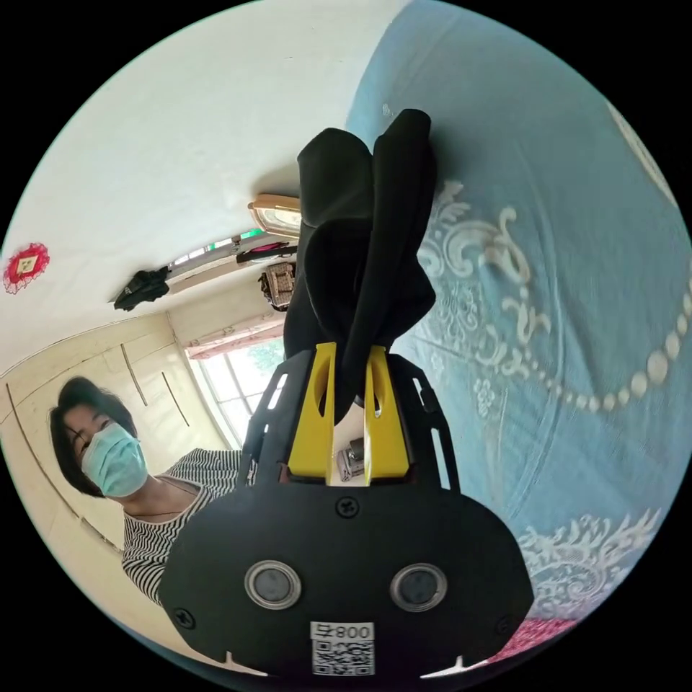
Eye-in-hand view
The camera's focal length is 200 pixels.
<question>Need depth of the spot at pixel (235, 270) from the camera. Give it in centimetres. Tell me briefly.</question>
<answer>Around 200 cm.</answer>
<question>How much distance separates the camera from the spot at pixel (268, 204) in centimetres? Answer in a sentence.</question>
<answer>I'd estimate 65 cm.</answer>
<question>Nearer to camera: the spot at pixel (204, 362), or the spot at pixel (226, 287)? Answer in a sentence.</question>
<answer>The spot at pixel (226, 287) is in front.</answer>
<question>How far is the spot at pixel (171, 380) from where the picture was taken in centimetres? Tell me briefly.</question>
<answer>Maybe 270 cm.</answer>
